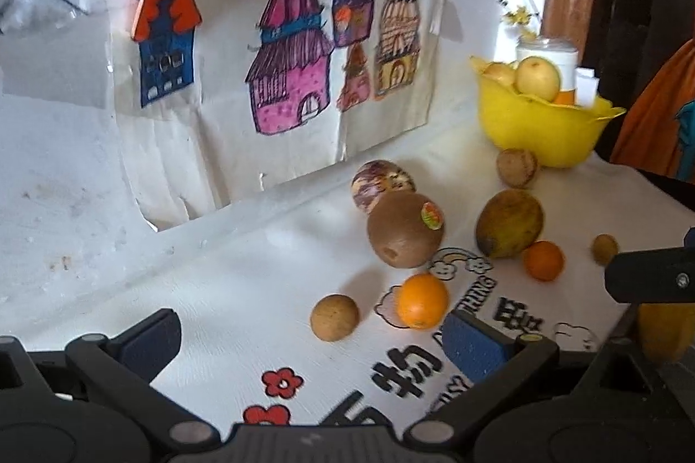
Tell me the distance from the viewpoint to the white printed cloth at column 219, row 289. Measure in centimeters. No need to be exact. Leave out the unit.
27
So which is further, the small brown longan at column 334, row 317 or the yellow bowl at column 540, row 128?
yellow bowl
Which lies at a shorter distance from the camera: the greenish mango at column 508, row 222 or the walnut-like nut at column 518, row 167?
greenish mango
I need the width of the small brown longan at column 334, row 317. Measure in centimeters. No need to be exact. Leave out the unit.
3
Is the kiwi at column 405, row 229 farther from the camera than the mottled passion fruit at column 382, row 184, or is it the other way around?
mottled passion fruit
